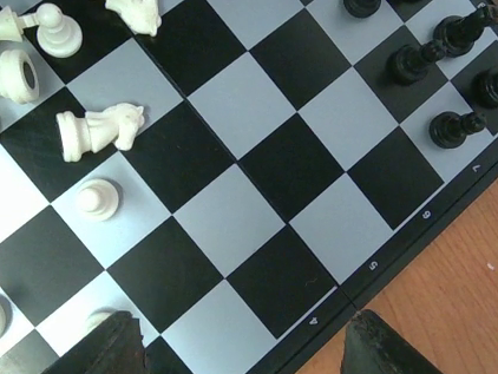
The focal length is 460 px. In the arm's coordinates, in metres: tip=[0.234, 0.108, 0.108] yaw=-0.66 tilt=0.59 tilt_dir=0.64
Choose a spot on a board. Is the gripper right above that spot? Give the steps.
Board: pixel (283, 178)
Where the gripper would land: (206, 284)
Error right in the image ≈ 0.030 m
Error up in the image ≈ 0.041 m
Image right, in the arm's axes = (cos(yaw), sin(yaw)) = (cos(-0.66), sin(-0.66)) = (0.790, -0.613)
Image up, in the arm's axes = (-sin(yaw), cos(yaw)) = (0.613, 0.790)
Move = error right · image right + error up · image up = 0.030 · (0.790, -0.613) + 0.041 · (0.613, 0.790) = (0.049, 0.014) m
Goal = tip + move = (0.234, 0.108) + (0.049, 0.014) = (0.283, 0.122) m
Length of the move = √(0.049² + 0.014²) = 0.051 m
Lined up (within 0.02 m)? 0.051 ≥ 0.02, so no
